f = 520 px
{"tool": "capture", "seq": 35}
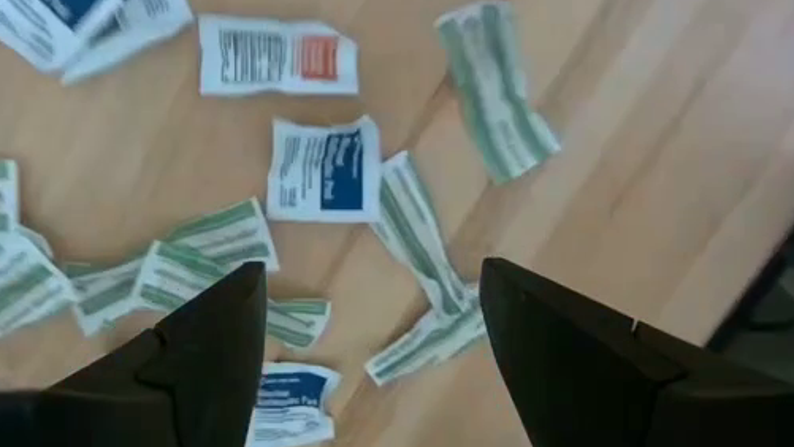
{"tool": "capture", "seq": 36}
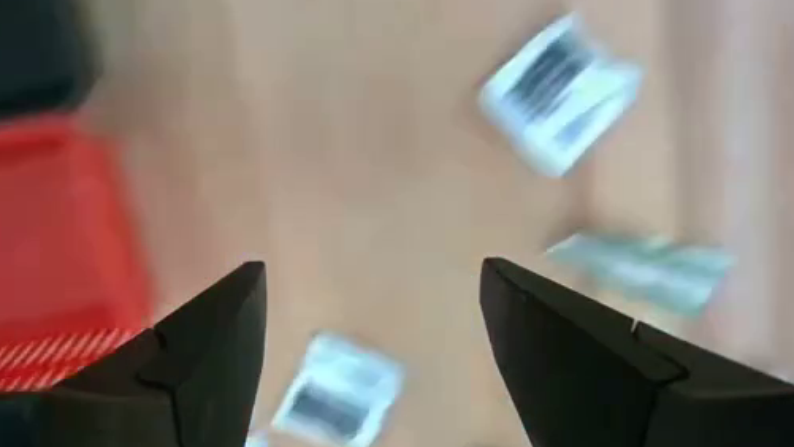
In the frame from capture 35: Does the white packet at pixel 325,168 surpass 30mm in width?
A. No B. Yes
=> B.
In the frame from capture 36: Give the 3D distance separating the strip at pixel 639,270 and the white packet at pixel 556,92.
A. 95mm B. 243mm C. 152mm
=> A.
